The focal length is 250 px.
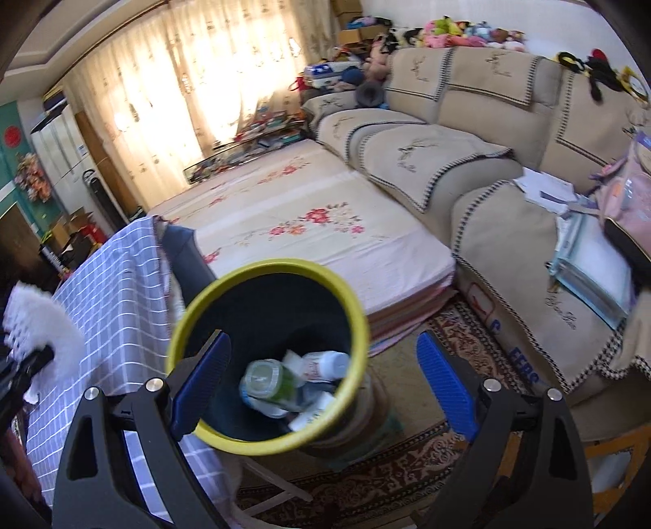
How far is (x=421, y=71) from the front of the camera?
119.9cm

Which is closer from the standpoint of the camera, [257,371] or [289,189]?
[257,371]

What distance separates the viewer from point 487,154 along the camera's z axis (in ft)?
2.552

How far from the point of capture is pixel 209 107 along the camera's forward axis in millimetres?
2020

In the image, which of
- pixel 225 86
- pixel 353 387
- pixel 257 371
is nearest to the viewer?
pixel 353 387

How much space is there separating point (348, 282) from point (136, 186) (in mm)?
2700

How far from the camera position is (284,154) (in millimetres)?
1996

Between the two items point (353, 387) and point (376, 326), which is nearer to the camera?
point (353, 387)

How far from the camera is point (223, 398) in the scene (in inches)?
11.57

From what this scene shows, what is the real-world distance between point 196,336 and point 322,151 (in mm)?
1855

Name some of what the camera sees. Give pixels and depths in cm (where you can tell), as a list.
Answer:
- bin [358,318]: 23.3 cm
- floral mat [309,219]: 120.5 cm
- foam net [41,321]

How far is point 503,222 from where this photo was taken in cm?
55.8

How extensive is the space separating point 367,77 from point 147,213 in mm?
2580

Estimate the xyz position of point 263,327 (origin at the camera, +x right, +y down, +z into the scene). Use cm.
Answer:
(-9.0, 9.2, 36.2)

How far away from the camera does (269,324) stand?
36.3 centimetres

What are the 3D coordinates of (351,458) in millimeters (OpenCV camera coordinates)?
(81, 546, 554)

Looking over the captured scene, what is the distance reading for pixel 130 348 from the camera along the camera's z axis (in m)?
0.212

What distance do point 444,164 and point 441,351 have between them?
88.8 cm
